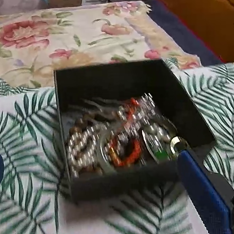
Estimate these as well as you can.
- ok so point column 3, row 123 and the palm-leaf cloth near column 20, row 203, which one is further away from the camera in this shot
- point column 3, row 123
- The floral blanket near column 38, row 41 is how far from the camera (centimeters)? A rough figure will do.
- Close to 89 cm.
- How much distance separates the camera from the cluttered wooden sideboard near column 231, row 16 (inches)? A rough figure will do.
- It's about 49 in away.
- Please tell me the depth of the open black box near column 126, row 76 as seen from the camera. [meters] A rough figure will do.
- Roughly 0.25 m from the viewpoint.
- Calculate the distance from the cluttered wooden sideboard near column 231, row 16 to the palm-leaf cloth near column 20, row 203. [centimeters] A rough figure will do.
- Around 159 cm.
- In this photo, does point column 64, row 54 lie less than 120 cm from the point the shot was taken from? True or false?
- True
